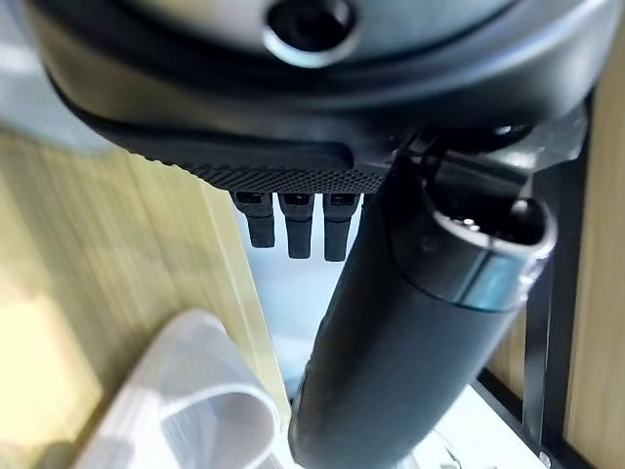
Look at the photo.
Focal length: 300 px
- Which is nearer to the camera, would you say: the surface at x=443, y=413 or the surface at x=187, y=289?
- the surface at x=443, y=413
- Looking at this photo, what's the depth of the surface at x=166, y=299?
- approximately 9.3in
- Depth-wise, which is further back, the surface at x=312, y=388 or the surface at x=441, y=248?
- the surface at x=312, y=388
